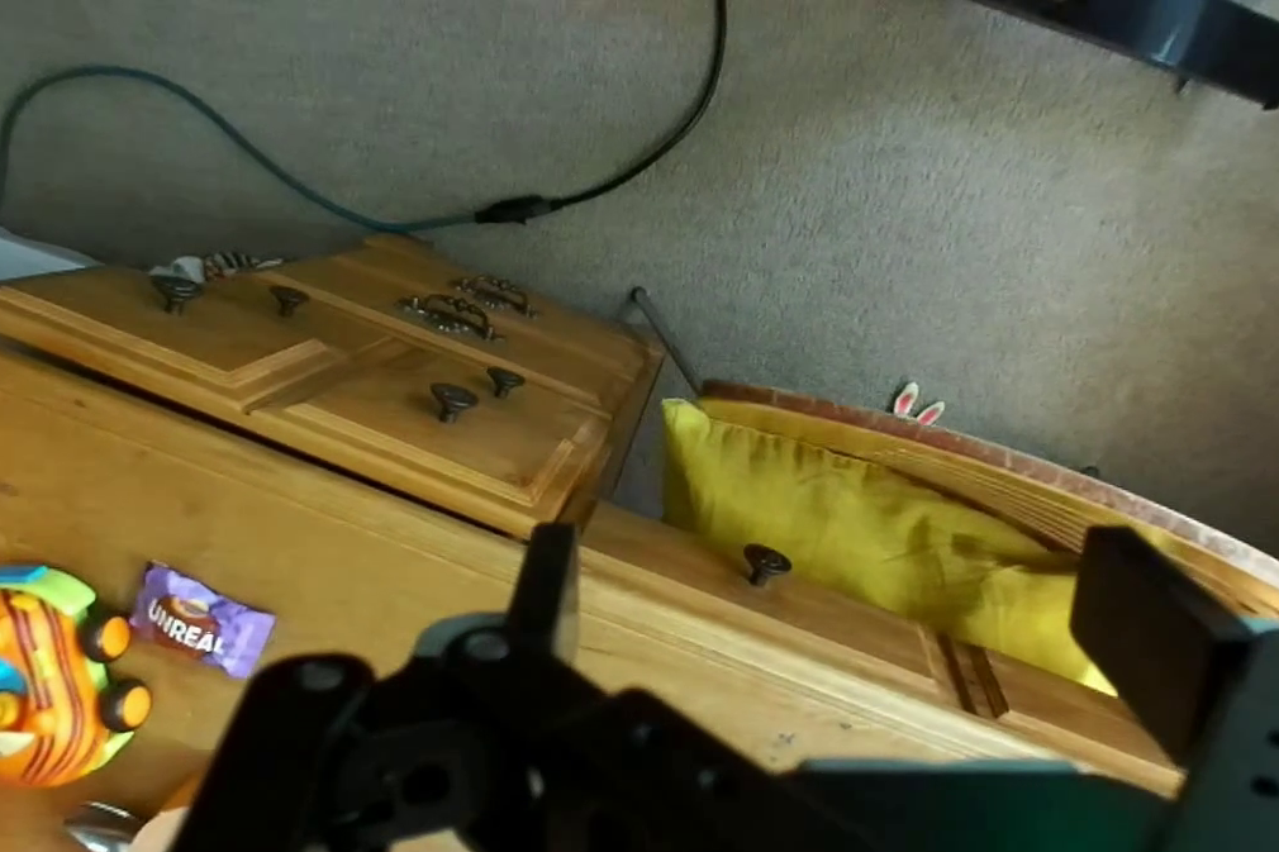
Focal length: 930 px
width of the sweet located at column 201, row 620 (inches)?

Approximately 1.4in.

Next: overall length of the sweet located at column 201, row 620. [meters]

Approximately 0.072m.

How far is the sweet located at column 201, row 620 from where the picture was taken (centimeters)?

Approximately 49.5cm.

